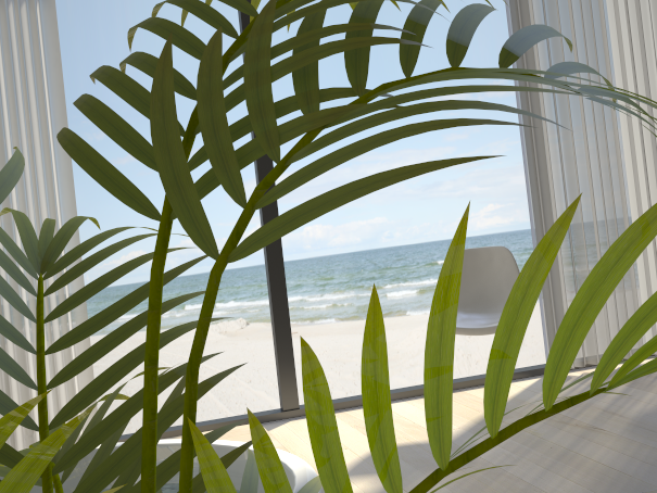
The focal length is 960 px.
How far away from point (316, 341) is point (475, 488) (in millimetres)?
11820

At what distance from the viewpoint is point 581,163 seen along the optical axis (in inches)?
183

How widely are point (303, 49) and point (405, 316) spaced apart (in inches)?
567

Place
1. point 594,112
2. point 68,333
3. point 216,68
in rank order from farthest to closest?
point 594,112 → point 68,333 → point 216,68

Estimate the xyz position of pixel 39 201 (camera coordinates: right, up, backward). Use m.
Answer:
(-1.19, 0.19, -3.95)

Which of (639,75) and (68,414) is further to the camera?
(639,75)

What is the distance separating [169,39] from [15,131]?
136 inches

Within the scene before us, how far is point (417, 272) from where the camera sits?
14.9 meters

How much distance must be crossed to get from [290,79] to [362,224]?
2491mm

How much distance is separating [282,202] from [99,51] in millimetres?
3549

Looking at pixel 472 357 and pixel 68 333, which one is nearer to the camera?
pixel 68 333

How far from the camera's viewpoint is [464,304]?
429cm

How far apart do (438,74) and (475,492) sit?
2.60m

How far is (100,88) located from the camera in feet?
46.3

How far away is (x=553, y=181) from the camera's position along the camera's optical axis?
15.2ft

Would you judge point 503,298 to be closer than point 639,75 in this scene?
Yes

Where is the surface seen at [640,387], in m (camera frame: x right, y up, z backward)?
(1.36, -0.61, -4.24)

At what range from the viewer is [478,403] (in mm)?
4271

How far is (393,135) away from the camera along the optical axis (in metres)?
0.53

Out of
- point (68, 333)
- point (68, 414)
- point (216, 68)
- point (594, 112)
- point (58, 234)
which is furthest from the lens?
point (594, 112)

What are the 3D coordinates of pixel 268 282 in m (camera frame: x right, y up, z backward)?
(-0.27, -0.16, -4.37)

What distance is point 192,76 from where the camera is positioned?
1446 centimetres

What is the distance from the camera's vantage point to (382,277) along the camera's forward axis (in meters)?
14.9
